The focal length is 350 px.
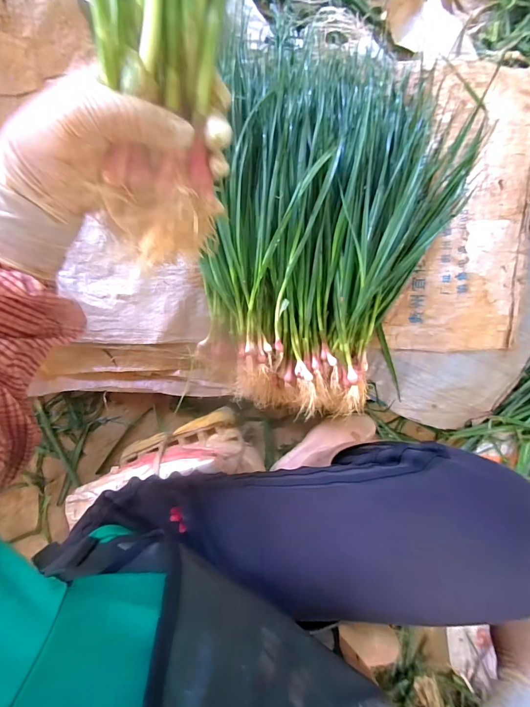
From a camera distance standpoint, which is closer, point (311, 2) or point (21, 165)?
point (21, 165)

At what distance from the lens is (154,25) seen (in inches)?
7.86

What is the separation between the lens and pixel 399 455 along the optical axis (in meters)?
0.312

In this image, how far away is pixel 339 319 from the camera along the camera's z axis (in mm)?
582

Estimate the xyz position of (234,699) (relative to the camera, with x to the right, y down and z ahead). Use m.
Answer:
(-0.013, 0.146, 0.147)

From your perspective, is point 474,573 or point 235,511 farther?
point 235,511

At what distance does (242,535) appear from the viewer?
0.327m

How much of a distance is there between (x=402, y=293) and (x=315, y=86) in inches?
15.04

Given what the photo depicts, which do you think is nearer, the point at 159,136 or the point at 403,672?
the point at 159,136

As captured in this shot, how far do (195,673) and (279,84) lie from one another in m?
0.706

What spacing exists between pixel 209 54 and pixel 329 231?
15.47 inches

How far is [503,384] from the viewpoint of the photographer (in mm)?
713

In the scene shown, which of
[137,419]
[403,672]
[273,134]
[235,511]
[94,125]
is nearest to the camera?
[94,125]

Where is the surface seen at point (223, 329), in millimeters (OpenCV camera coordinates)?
(-74, -43, 621)

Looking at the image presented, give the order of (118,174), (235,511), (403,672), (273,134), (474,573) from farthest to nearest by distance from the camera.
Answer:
(403,672) → (273,134) → (235,511) → (474,573) → (118,174)

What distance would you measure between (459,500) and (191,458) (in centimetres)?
34.8

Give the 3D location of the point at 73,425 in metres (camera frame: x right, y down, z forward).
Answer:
(-0.345, 0.129, 0.625)

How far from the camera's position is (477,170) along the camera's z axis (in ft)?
2.037

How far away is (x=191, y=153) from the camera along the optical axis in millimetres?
230

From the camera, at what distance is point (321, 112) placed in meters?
0.557

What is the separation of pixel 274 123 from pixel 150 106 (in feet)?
1.395

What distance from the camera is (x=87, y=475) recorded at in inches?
25.00

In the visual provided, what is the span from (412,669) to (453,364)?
657mm
